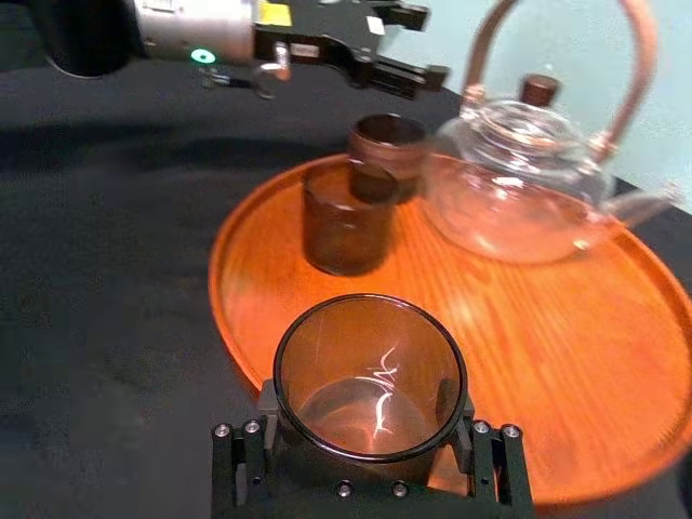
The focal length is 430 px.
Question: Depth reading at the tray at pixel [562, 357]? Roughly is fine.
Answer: 27 cm, roughly.

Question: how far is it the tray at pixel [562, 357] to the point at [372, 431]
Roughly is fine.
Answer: approx 15 cm

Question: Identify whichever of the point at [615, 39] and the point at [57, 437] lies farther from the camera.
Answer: The point at [615, 39], I'd say.

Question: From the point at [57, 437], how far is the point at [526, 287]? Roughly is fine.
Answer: That's roughly 30 cm.

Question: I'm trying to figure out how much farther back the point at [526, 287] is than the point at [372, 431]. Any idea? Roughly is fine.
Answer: Approximately 13 cm.

